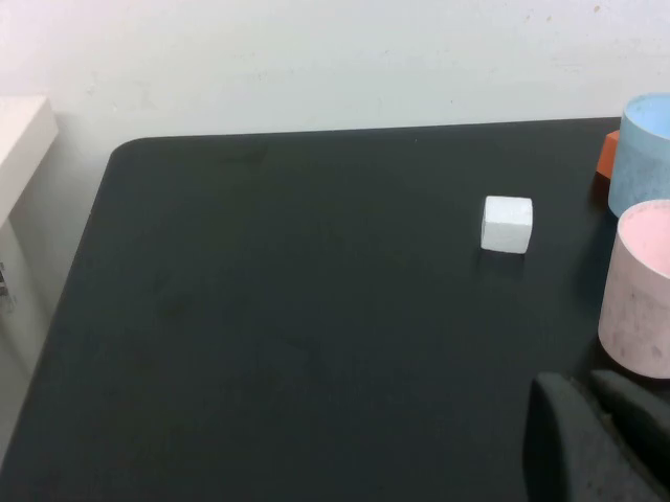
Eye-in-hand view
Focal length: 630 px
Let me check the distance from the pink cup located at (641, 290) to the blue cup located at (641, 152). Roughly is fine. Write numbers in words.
one hundred fifty-six millimetres
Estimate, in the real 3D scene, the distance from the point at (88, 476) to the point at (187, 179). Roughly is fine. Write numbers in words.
two hundred ninety-six millimetres
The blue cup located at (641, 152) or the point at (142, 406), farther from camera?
the blue cup located at (641, 152)
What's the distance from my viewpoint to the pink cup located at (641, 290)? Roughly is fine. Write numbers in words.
three hundred forty-seven millimetres
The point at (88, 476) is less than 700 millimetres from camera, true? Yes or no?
yes
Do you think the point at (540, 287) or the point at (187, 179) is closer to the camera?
the point at (540, 287)
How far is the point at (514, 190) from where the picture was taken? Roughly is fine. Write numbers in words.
five hundred forty-seven millimetres
